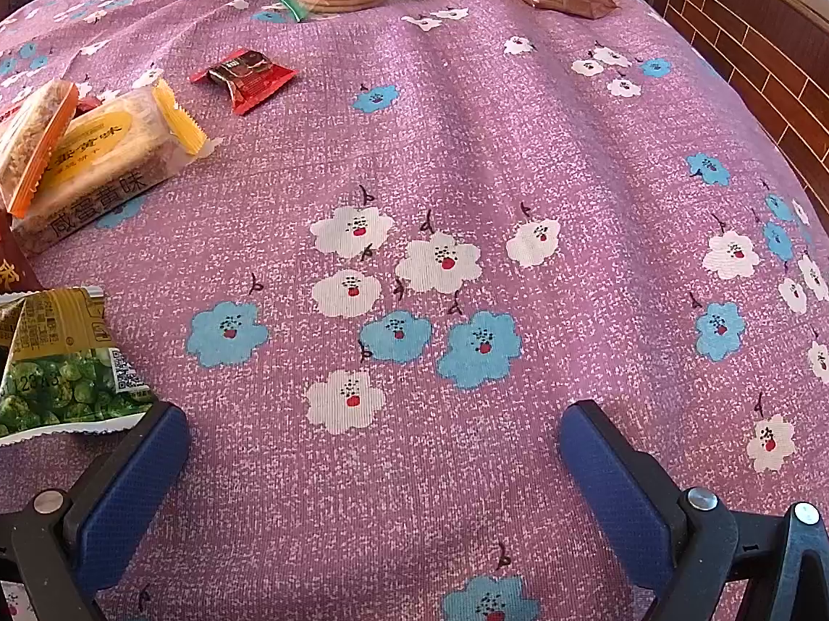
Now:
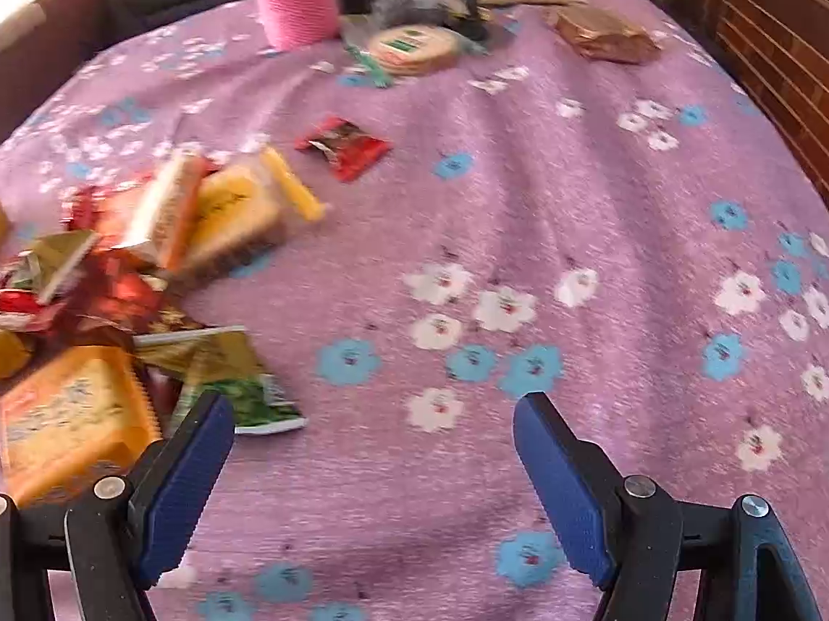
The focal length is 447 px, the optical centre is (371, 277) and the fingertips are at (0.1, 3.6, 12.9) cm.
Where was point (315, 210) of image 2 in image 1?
[203, 145]
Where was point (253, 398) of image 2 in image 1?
[92, 382]
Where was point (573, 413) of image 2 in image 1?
[540, 407]
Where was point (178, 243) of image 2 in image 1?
[29, 182]
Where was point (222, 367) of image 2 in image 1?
[52, 338]
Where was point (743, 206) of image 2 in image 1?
[722, 161]
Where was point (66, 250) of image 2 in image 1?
out of view
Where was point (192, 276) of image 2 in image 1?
[49, 225]
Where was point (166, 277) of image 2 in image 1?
[20, 228]
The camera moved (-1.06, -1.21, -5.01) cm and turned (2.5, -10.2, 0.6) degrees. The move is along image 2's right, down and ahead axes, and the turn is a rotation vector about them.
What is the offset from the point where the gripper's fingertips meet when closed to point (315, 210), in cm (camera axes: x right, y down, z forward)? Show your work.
In image 1: (203, 145)
Lens distortion: too large to triangulate
Estimated depth: about 22.7 cm
Right of the camera = (x - centre x) * depth / focal length = (315 - 371) * 22.7 / 447 = -2.8 cm
Down from the camera = (y - centre y) * depth / focal length = (210 - 277) * 22.7 / 447 = -3.4 cm
Offset = (right, down, depth) - fingertips = (-2.8, -3.4, 22.7) - (0.1, 3.6, 12.9) = (-2.9, -7.0, 9.8) cm
Would closing now pinch that exact spot? no
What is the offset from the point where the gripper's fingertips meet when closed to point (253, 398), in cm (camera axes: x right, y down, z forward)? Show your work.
In image 1: (92, 382)
Lens distortion: too large to triangulate
Estimated depth: about 16.3 cm
Right of the camera: about -4.6 cm
Down from the camera: about 4.6 cm
Offset = (right, down, depth) - fingertips = (-4.6, 4.6, 16.3) - (0.1, 3.6, 12.9) = (-4.7, 1.0, 3.4) cm
Would closing now pinch that exact spot? no
